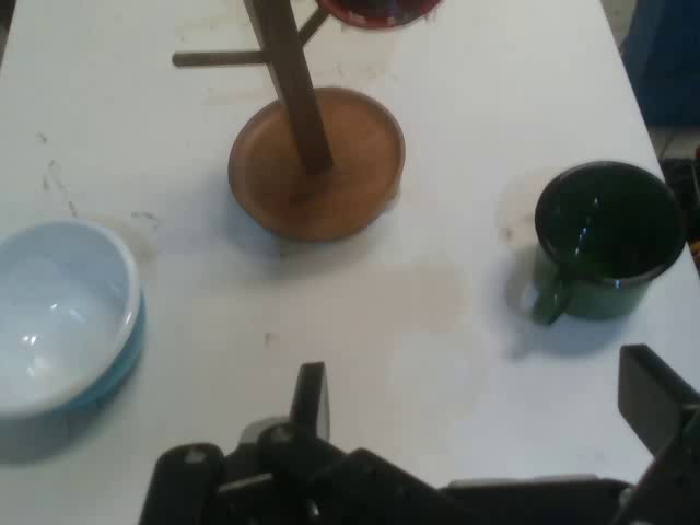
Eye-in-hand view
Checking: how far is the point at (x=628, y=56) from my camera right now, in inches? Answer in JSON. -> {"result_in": 46.8}
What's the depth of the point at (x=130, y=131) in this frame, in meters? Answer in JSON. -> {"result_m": 0.598}
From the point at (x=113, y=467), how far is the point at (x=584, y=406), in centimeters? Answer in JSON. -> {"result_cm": 32.5}
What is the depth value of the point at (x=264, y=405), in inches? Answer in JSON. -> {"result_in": 18.5}
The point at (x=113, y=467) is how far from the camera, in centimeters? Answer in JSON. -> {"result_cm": 46.3}
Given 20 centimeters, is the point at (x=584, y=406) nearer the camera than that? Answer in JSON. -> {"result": false}
